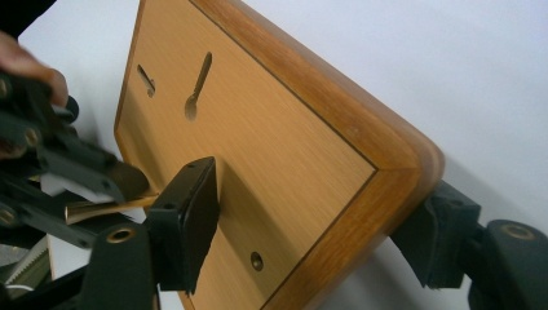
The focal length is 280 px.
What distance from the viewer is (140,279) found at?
53mm

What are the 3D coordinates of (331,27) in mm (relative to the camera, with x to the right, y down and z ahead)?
(39, -84, 186)

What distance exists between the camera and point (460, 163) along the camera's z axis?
127 mm

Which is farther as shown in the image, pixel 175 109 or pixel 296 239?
pixel 175 109

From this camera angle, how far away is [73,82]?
0.908ft

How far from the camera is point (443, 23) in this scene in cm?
15.8

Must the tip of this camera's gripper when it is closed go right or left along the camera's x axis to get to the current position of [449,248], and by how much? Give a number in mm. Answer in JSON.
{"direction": "right", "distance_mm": 34}

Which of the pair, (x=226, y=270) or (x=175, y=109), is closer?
(x=226, y=270)

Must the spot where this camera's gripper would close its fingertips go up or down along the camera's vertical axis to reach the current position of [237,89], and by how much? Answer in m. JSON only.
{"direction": "up", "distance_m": 0.032}

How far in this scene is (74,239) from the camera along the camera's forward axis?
0.129 metres

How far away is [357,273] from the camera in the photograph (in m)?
0.125

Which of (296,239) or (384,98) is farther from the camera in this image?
(384,98)

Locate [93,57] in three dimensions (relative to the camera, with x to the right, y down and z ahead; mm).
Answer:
(-181, -98, 281)

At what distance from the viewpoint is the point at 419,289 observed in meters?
0.115

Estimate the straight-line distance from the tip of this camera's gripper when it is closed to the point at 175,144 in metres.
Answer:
0.060

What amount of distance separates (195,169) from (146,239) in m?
0.028

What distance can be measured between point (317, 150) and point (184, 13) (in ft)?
0.336

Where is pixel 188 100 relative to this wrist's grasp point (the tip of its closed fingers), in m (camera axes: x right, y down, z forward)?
(-0.045, -0.030, 0.006)

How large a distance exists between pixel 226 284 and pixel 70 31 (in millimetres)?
364

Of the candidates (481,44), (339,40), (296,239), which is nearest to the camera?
(296,239)

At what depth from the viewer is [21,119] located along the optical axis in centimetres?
12.2

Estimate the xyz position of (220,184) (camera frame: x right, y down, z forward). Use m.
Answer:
(-0.018, 0.010, 0.098)

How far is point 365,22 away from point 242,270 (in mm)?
164

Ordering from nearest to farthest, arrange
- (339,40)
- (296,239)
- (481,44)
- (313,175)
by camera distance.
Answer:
1. (313,175)
2. (296,239)
3. (481,44)
4. (339,40)

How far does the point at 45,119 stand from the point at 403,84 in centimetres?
17.6

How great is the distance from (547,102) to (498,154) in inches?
1.27

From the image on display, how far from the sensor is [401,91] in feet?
0.497
